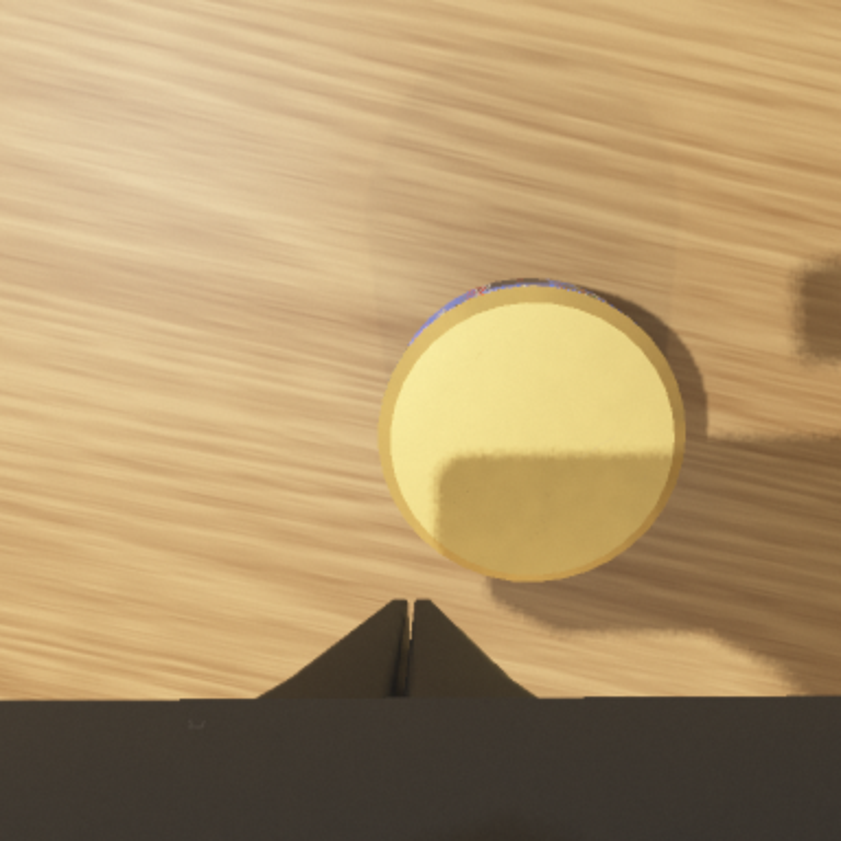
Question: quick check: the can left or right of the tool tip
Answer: right

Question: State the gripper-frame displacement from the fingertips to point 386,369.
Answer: left by 17 millimetres; up by 8 millimetres; forward by 132 millimetres

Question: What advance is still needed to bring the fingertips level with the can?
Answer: 95 millimetres

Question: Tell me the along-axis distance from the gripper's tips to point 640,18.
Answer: 138 millimetres

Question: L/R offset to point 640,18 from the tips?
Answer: right by 56 millimetres

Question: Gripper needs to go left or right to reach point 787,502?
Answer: right

